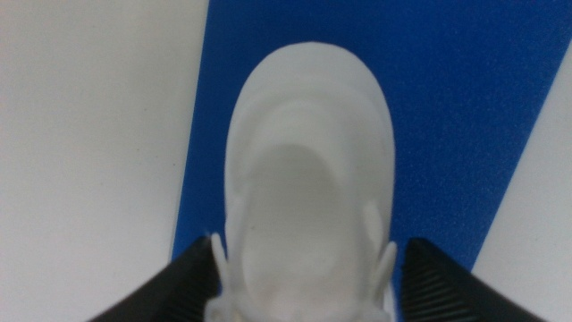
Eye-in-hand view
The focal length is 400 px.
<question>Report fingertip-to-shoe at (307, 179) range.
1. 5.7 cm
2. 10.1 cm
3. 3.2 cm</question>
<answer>3.</answer>
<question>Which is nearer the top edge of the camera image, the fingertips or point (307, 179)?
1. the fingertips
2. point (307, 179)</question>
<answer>2.</answer>
